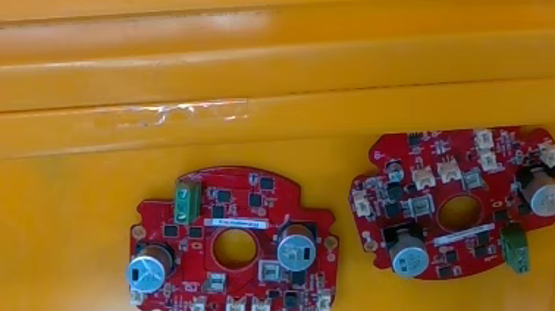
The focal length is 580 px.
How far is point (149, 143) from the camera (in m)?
0.179
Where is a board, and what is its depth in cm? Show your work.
Location: (201, 304)
Endpoints: (129, 264), (336, 264)
Size in the image = 336 - 129 = 207 px
Actual size: about 8.8 cm
Distance from the camera = focal length * actual size / size in the image = 580 * 8.8 / 207 = 24.7 cm
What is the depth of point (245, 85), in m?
0.176
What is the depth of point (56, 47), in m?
0.190
